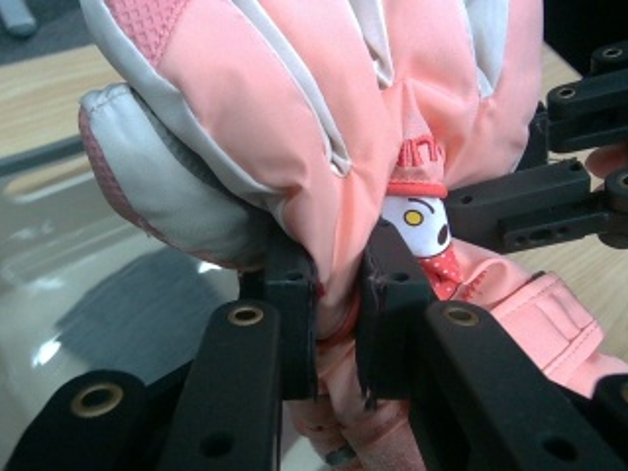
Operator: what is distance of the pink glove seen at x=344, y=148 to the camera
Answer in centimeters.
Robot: About 8.6 centimeters.
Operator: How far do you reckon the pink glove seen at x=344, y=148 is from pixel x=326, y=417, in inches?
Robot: About 2.7 inches.
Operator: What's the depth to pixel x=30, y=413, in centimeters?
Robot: About 23.4 centimeters.
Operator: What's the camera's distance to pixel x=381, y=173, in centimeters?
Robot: About 9.2 centimeters.
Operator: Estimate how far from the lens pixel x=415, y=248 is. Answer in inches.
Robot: About 3.9 inches.
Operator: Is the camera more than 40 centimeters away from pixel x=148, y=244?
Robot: No.
